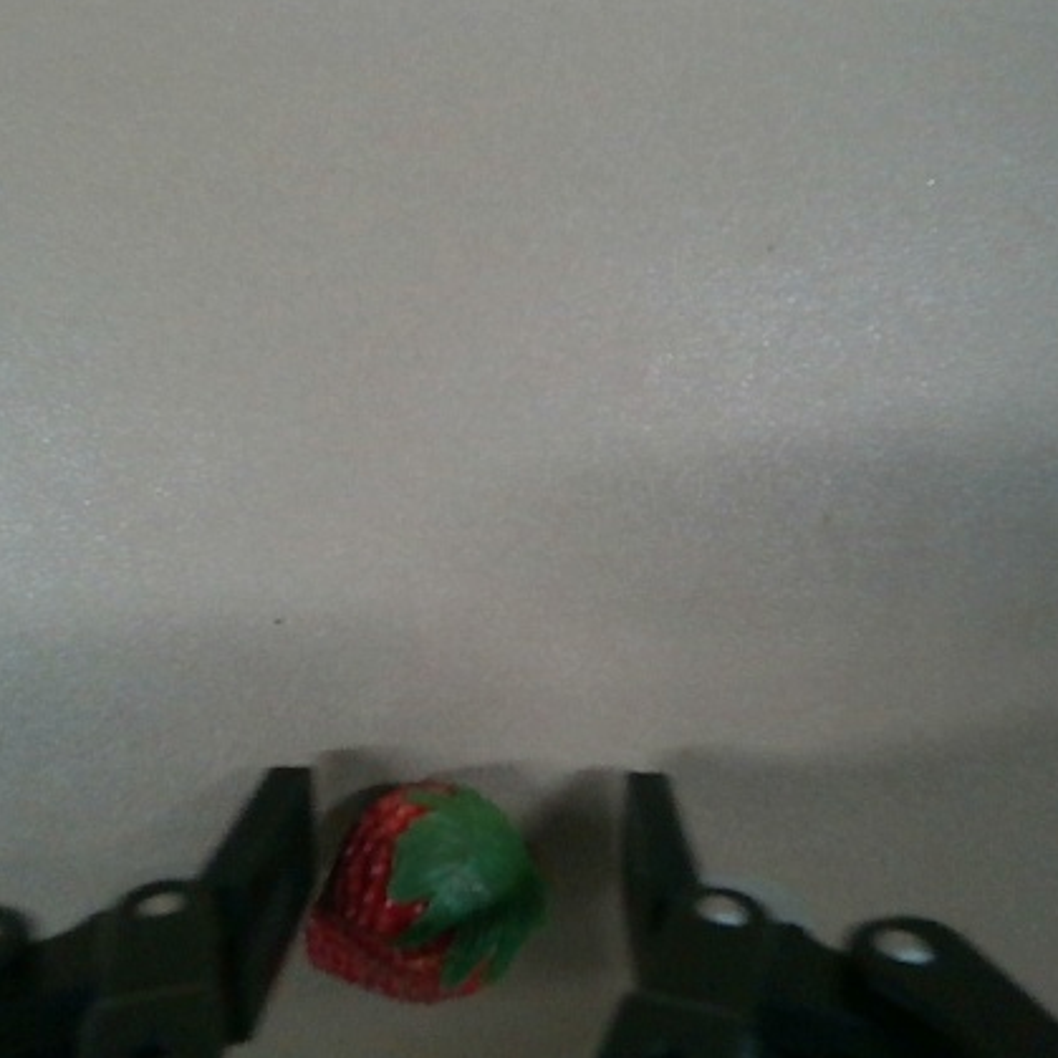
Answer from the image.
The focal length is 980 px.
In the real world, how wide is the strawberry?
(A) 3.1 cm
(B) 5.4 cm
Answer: (A)
